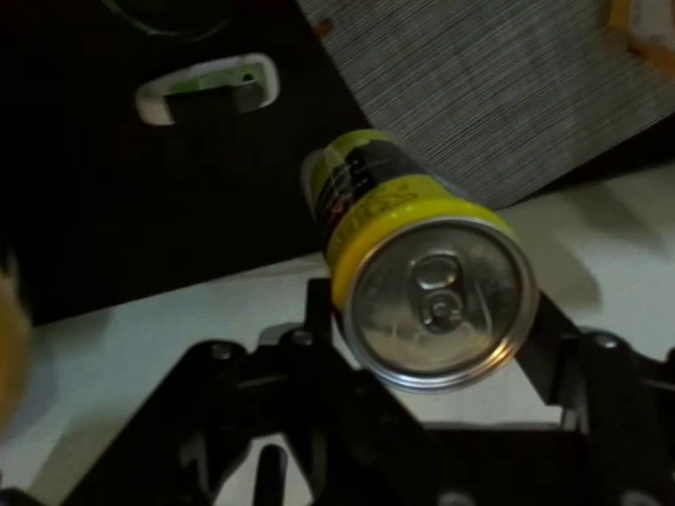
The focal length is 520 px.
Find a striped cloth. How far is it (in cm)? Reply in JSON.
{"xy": [506, 86], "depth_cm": 45.5}
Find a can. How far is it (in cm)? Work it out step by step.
Pixel: (434, 292)
Edges: (331, 282), (508, 228)
Apparent size = √((508 − 331)² + (282 − 228)²) = 185 px
True size ≈ 5.3 cm
Depth = focal length × true size ÷ apparent size = 520 × 5.3 ÷ 185 = 14.9 cm
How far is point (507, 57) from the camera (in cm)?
44.1
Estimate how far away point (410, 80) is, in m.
0.438
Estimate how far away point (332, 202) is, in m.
0.185
